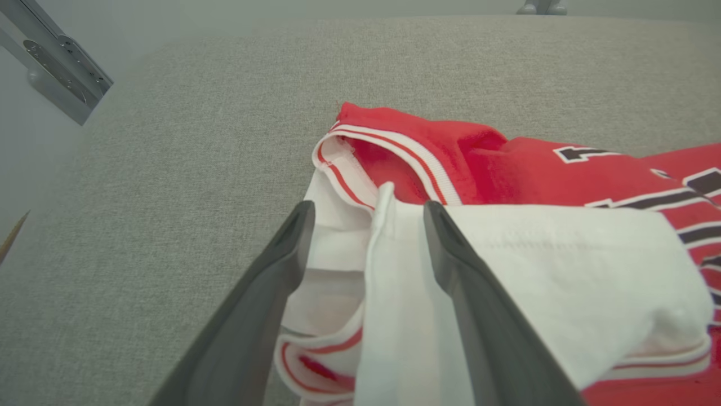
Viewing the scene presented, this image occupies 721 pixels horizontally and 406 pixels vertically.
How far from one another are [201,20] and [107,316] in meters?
0.611

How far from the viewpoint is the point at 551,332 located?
0.093m

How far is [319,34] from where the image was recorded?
27.6 centimetres

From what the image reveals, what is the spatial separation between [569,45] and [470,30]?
0.301 ft

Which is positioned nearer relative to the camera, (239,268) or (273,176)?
(239,268)

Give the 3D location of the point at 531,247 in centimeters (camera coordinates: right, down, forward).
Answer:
(6.4, 2.0, 10.2)

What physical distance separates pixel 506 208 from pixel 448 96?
12.9cm

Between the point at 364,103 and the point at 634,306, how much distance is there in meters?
0.188

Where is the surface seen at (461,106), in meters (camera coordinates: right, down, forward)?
(0.076, -0.066, 0.206)

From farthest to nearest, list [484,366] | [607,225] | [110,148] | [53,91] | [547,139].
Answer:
[53,91] → [110,148] → [547,139] → [607,225] → [484,366]

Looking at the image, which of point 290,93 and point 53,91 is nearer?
point 290,93

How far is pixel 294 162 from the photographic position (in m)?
0.188

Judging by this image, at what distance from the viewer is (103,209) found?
0.602ft

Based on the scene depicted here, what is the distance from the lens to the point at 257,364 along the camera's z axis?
6.3 cm

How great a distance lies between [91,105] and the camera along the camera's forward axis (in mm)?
571

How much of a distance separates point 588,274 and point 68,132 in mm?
809

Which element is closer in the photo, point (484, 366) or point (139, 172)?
point (484, 366)

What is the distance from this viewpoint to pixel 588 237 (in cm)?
9.9

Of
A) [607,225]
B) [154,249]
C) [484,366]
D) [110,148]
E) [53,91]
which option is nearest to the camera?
[484,366]

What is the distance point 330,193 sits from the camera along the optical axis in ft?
0.517

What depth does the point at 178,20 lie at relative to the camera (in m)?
0.544

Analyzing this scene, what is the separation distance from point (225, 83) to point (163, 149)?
0.257ft

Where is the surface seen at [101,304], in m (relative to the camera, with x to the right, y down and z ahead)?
(-0.146, 0.063, 0.150)
